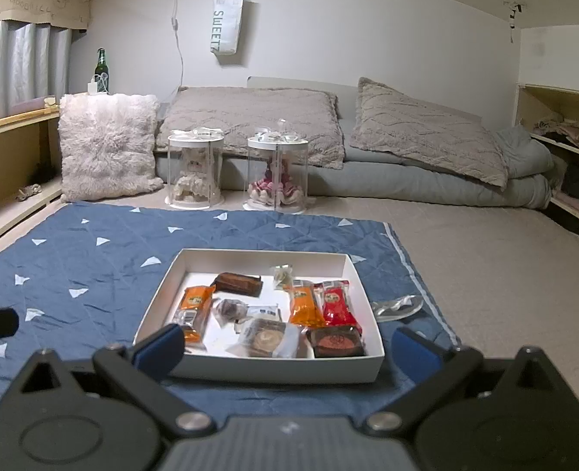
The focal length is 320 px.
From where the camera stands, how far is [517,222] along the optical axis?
1073 mm

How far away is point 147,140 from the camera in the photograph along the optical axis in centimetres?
102.9

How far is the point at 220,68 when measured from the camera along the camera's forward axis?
132.1cm

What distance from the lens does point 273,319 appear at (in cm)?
48.3

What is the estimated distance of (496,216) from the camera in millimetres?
1108

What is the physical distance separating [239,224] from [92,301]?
42.3 cm

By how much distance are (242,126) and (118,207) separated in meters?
0.53

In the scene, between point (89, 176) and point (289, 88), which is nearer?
point (89, 176)

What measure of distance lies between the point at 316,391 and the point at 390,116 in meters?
1.15

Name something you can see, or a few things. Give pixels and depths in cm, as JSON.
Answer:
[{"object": "brown chocolate block", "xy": [240, 284], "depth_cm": 56.2}, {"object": "dark square pack", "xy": [336, 340], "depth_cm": 41.5}, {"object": "silvery wrapper", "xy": [397, 307], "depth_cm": 51.8}, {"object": "white shallow box", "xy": [355, 284], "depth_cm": 54.0}, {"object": "fluffy cushion", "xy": [107, 154], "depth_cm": 90.3}, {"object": "orange bar", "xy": [195, 307], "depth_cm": 46.4}]

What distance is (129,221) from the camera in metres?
0.80

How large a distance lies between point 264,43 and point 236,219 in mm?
946

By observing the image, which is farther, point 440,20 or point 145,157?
point 440,20

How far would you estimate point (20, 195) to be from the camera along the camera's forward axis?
0.78 m

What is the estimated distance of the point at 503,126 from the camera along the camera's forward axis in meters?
1.41

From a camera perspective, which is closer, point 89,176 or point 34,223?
point 34,223

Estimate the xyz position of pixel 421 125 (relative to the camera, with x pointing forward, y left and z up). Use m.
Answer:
(1.189, -0.540, 0.460)

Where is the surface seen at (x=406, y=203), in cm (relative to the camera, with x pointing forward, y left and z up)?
(116.7, -44.9, 12.8)
